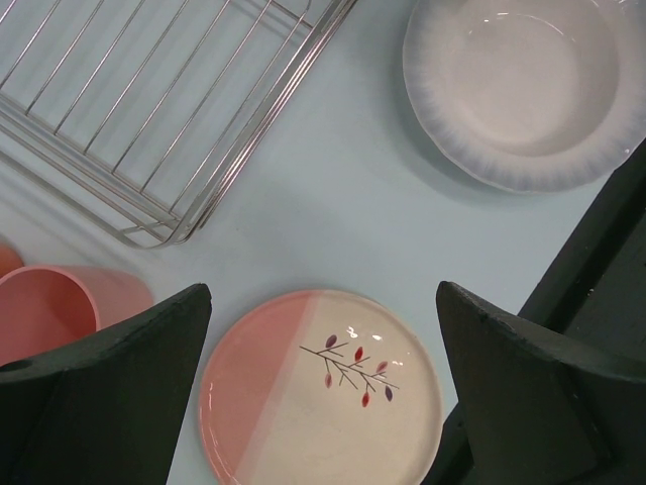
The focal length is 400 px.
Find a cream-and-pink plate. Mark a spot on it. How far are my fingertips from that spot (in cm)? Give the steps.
Where the fingertips would meet: at (321, 292), depth ≈ 14.9 cm
Cream-and-pink plate: at (321, 393), depth ≈ 33.8 cm
Forward = object depth - fingertip depth = 33.8 - 14.9 = 18.9 cm
Right of the fingertips ≈ -0.2 cm
Down from the fingertips ≈ 10.9 cm
Total distance = √(forward² + right² + down²) = √(18.9² + (-0.2)² + 10.9²) = 21.8 cm
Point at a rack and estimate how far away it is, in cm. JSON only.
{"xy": [142, 103], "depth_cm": 34.8}
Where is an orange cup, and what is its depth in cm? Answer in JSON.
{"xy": [52, 305], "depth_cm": 29.8}
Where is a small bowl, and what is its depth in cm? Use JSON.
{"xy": [526, 88], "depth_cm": 34.5}
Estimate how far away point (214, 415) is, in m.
0.338
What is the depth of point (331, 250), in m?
0.346
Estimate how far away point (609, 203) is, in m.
0.348
